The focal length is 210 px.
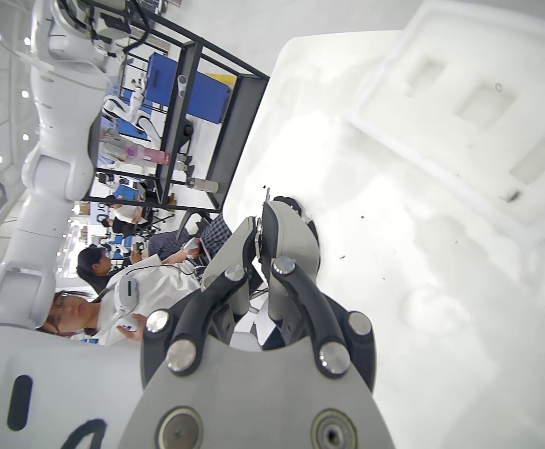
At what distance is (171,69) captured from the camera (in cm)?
152.8

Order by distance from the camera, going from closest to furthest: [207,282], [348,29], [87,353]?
1. [207,282]
2. [87,353]
3. [348,29]

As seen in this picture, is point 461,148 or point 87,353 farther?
point 87,353

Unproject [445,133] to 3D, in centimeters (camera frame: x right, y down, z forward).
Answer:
(23.5, -10.9, 24.5)

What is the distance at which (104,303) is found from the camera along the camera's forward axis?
0.761 m

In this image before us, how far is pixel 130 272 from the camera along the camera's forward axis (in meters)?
0.841

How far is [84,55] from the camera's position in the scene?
11.03 inches

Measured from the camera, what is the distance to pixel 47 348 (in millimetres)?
282

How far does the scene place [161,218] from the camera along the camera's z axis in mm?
3704

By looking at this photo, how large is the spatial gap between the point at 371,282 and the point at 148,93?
2008 millimetres

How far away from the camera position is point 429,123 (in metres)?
0.259

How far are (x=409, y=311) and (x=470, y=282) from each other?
9.1 cm

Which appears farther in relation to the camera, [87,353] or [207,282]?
[87,353]

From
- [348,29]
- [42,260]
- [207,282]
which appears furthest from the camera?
[348,29]

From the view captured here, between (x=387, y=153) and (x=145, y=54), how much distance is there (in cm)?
502.2

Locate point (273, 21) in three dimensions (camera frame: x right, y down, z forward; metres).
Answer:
(0.079, -1.616, 1.577)

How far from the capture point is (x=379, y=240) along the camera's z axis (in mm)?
335

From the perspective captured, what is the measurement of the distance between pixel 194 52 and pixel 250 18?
1.725 metres

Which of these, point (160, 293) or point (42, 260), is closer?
point (42, 260)

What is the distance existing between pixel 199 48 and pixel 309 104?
0.574 m

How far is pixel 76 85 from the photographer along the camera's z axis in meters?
0.318

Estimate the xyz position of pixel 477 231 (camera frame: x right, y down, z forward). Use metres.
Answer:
(0.271, 0.019, 0.237)

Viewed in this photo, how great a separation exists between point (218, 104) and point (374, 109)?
6.439ft
